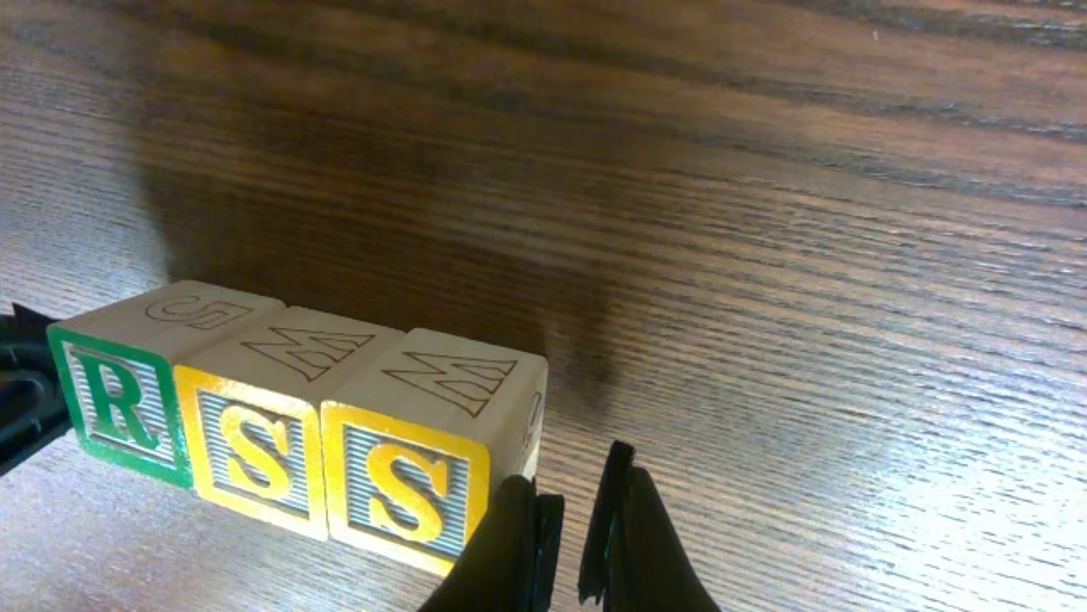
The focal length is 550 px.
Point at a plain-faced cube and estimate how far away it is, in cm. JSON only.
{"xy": [255, 383], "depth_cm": 9.3}
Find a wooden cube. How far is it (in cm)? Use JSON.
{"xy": [432, 417], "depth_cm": 8.7}
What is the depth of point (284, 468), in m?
0.096
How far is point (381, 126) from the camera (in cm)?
10.3
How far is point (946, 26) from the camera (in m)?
0.073
